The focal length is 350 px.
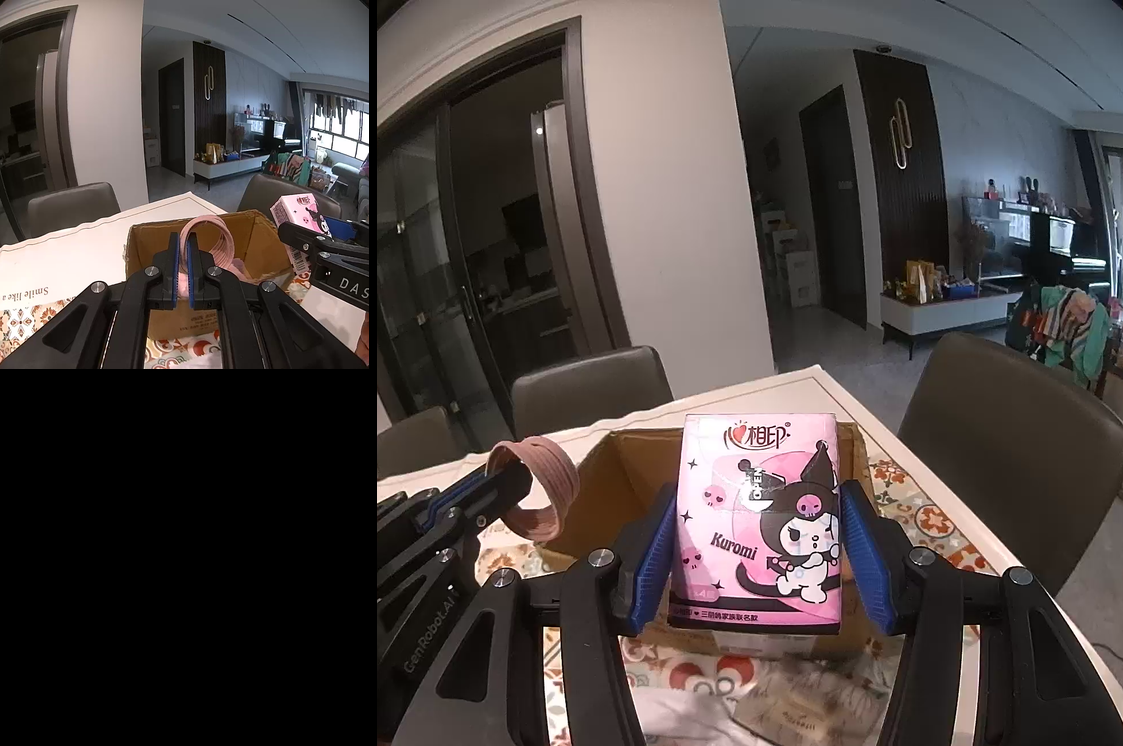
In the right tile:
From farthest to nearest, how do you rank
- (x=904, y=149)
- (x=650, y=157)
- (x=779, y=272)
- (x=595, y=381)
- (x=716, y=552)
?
1. (x=779, y=272)
2. (x=904, y=149)
3. (x=650, y=157)
4. (x=595, y=381)
5. (x=716, y=552)

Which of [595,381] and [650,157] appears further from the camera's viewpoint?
[650,157]

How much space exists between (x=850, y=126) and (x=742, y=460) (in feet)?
9.436

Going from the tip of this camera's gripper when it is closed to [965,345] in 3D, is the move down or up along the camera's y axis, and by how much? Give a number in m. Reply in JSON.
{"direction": "up", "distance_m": 0.089}

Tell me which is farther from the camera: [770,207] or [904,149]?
[770,207]

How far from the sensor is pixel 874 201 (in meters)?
2.183

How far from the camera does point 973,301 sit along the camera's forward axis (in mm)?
2145

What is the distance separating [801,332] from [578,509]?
2.853 m

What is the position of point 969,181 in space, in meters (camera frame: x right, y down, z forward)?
(1.760, -1.604, 2.177)

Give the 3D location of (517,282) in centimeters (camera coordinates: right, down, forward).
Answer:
(-238.3, -95.9, 299.5)

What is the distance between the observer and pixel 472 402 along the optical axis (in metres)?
1.450

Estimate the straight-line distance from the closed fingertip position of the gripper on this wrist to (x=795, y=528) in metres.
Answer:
0.034

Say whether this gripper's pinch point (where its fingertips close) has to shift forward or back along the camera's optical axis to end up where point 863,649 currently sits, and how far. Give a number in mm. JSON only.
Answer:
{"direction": "forward", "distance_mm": 71}

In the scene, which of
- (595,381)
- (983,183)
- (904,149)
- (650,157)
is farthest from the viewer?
(983,183)

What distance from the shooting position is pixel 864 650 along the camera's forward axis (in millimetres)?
217

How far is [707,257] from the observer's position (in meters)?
1.345

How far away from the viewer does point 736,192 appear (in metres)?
1.265

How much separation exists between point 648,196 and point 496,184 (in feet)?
8.843

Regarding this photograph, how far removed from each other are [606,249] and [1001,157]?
129.05 inches

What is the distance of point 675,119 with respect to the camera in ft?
3.568

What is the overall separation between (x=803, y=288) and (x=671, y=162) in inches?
100.17

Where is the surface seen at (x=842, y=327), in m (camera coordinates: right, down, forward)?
(0.794, -0.400, 2.983)

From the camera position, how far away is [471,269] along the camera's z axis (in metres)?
2.730

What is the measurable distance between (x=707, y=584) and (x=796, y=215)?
12.666 ft

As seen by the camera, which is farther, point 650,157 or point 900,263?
point 900,263

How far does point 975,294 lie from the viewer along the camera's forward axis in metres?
2.188

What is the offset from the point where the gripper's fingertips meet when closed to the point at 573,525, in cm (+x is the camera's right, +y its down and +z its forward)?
(-14.7, 7.5, 11.3)
